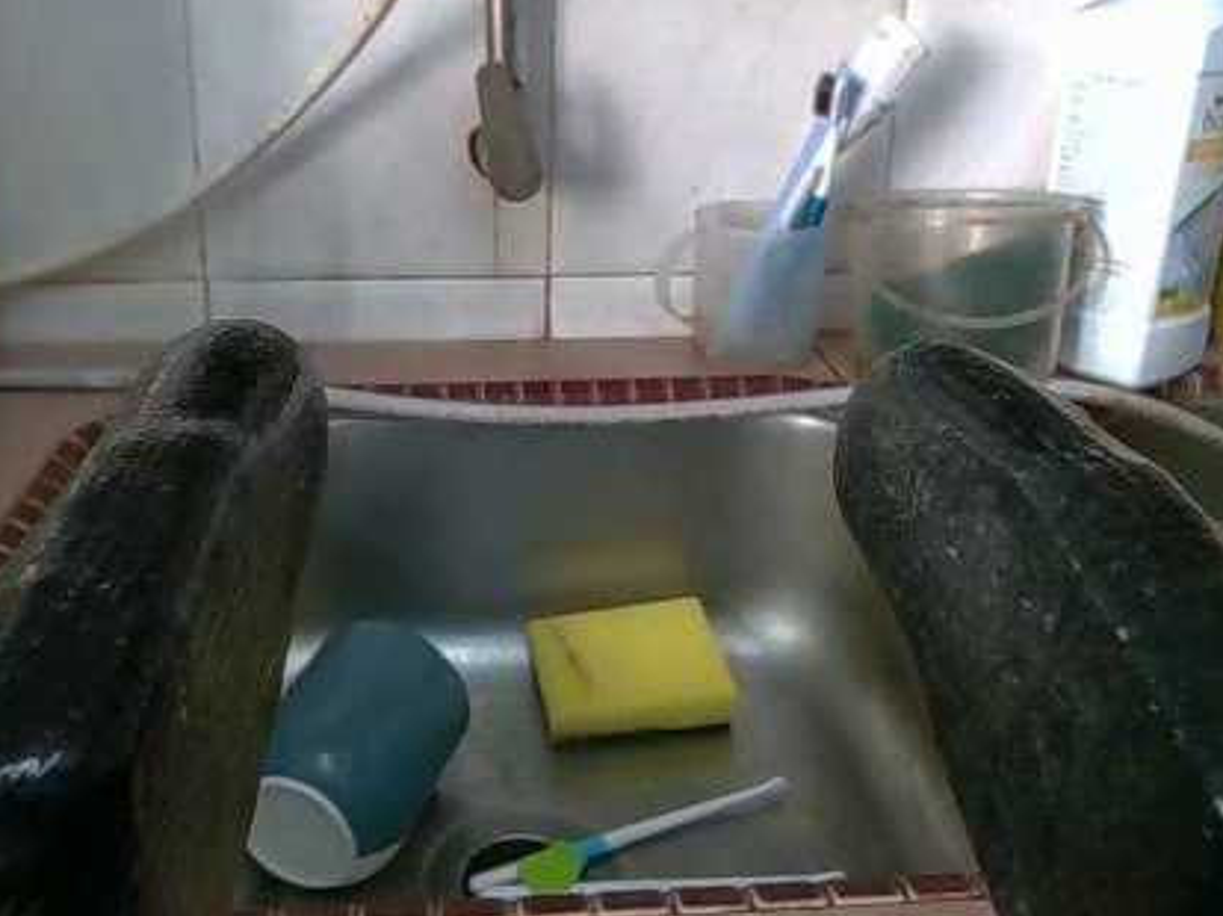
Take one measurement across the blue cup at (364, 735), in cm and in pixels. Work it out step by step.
Physical size ≈ 11.5 cm
Edges: (294, 884), (414, 630)
Apparent size = √((414 - 294)² + (884 - 630)²) = 281 px
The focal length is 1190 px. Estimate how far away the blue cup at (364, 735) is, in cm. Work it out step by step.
Distance from the camera = focal length × physical size / apparent size = 1190 × 11.5 / 281 = 48.7 cm
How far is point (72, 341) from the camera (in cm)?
65.4
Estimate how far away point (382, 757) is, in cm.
49.1
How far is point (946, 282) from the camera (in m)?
0.568
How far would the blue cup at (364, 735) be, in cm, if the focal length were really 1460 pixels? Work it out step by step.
Distance from the camera = focal length × physical size / apparent size = 1460 × 11.5 / 281 = 59.8 cm
